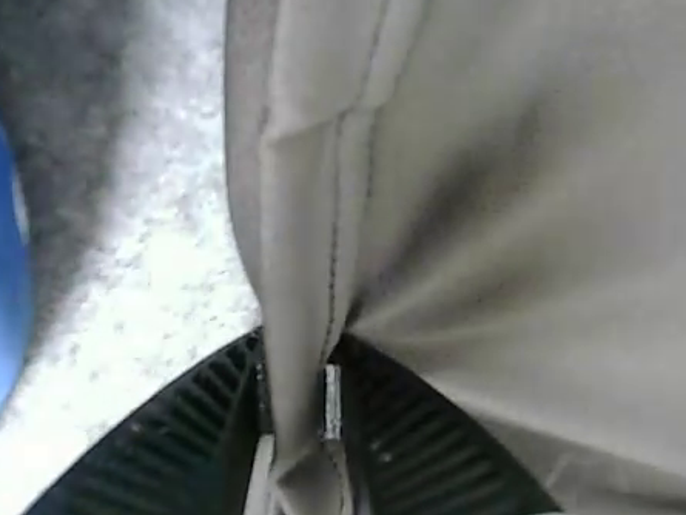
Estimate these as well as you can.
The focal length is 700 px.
**Question:** quick q: the spot at pixel (373, 335) under 20 cm from the cam?
A) Yes
B) No
**Answer:** A

**Question:** I want to know how far the spot at pixel (440, 461) is from the camera.
A) 12.7 cm
B) 17.8 cm
C) 9.1 cm
**Answer:** C

**Question:** How far would I have to move to get from the spot at pixel (527, 279) to the spot at pixel (199, 304) in a straight line?
A) 5.5 cm
B) 2.6 cm
**Answer:** A

**Question:** How far is the spot at pixel (401, 179) from me, looking through this camera?
A) 11.0 cm
B) 20.1 cm
**Answer:** A

**Question:** Using depth, how far is the spot at pixel (262, 290) from the spot at pixel (440, 461)?
A) 2.2 cm
B) 3.8 cm
**Answer:** B

**Question:** At what distance from the camera does the spot at pixel (527, 279) appear?
A) 7.7 cm
B) 11.9 cm
**Answer:** B

